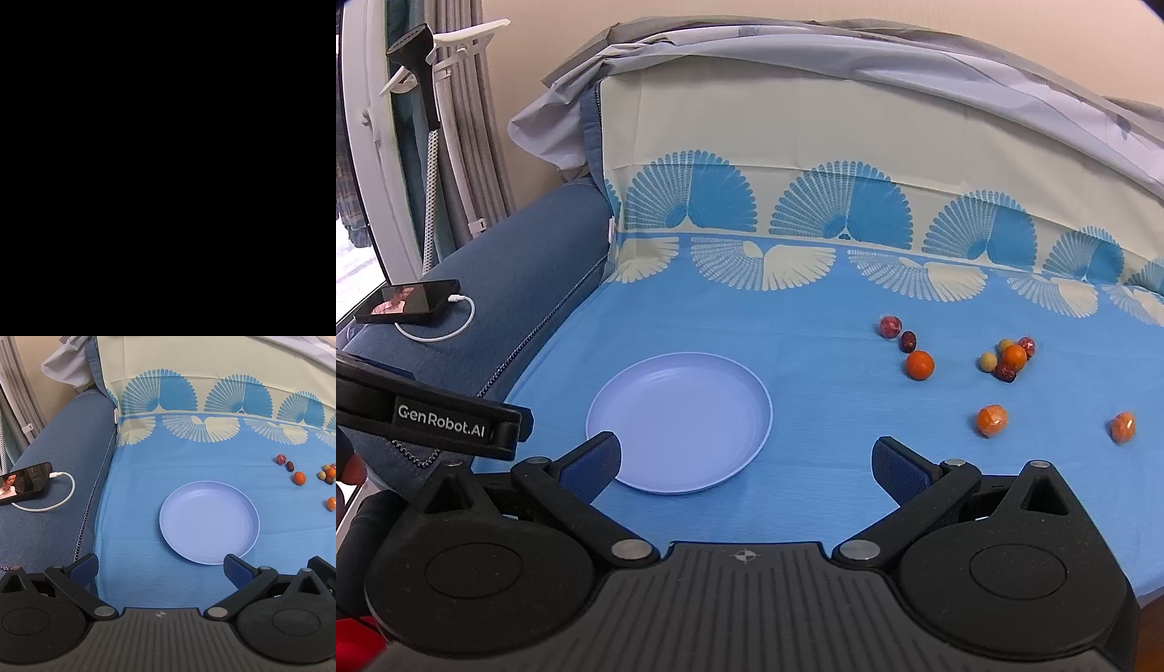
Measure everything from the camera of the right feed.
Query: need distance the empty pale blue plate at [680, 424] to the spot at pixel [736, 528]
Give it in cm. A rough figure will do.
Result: 14 centimetres
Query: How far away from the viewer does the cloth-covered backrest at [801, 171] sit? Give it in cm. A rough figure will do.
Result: 66 centimetres
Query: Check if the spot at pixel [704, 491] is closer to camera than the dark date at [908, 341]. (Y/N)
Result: Y
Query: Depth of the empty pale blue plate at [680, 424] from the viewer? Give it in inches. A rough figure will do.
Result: 16 inches
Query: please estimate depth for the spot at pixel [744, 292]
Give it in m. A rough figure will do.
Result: 0.63 metres
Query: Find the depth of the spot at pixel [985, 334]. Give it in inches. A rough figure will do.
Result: 20 inches
